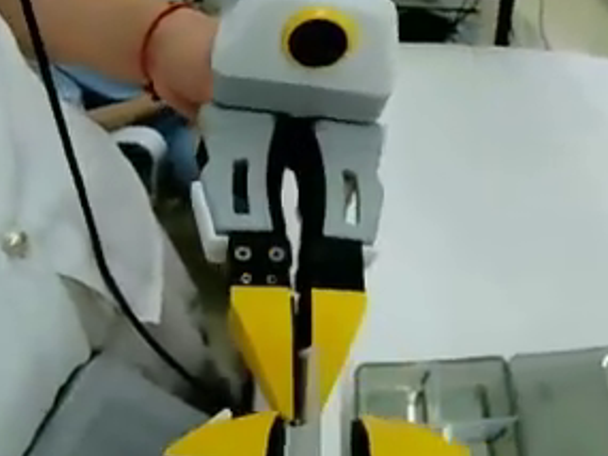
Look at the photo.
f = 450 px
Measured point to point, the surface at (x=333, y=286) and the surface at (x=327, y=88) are 3.1 inches apart.
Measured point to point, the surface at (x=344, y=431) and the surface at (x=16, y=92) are 12.6 inches apart.
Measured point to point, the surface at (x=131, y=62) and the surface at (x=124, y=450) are 9.4 inches apart.
